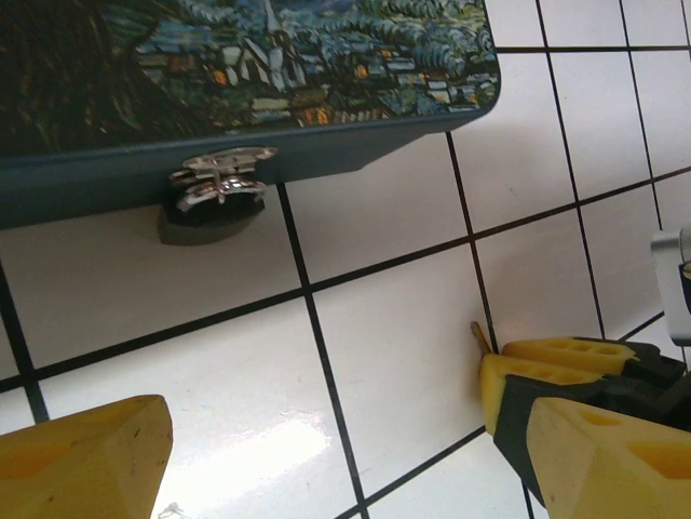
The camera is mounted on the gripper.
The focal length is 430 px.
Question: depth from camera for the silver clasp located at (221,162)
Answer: 100 millimeters

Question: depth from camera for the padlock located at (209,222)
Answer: 133 millimeters

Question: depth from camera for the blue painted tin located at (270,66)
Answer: 94 millimeters

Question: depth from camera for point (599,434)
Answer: 73 millimeters

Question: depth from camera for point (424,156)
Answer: 216 millimeters

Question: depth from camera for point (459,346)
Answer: 222 millimeters

